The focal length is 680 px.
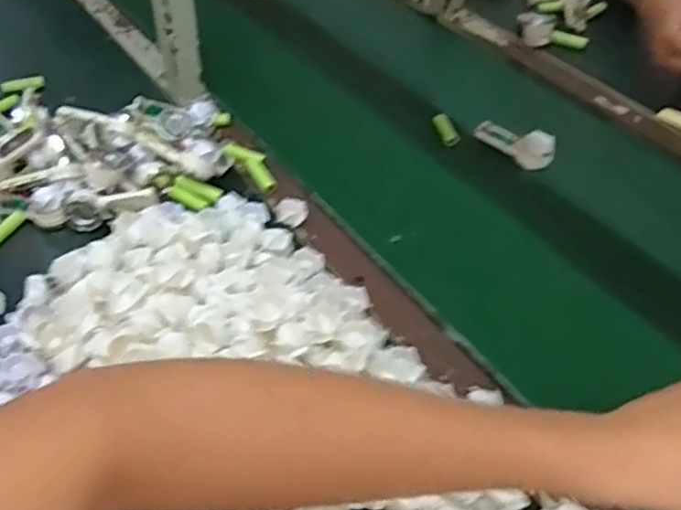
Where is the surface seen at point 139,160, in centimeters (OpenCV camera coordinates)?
(-22.1, -10.4, 74.0)

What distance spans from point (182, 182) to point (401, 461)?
48.5cm

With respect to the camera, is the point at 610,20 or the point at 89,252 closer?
the point at 89,252

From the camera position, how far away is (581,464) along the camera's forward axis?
0.30 m

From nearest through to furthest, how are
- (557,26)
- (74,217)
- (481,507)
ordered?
(481,507) → (74,217) → (557,26)

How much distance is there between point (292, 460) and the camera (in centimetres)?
29.8

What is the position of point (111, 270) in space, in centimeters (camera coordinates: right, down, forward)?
(-19.5, 1.3, 56.9)

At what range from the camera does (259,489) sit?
308 mm

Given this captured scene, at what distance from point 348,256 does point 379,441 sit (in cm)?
38.8

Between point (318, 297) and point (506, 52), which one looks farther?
point (506, 52)

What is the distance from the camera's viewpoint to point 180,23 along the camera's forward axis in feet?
2.67

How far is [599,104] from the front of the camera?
0.90m

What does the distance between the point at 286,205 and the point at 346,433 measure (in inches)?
16.89

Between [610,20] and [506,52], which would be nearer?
[506,52]

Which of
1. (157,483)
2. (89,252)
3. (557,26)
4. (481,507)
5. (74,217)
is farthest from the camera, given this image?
(557,26)

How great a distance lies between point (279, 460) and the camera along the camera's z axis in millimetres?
296

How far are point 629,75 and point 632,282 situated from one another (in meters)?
0.47

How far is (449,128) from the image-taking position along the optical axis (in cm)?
83.3

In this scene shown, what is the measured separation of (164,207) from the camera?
693 mm

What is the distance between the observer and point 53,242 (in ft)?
2.33

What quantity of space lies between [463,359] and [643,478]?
295mm

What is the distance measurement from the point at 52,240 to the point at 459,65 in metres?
0.67

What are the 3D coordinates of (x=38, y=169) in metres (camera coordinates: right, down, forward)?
(-0.328, -0.093, 0.730)
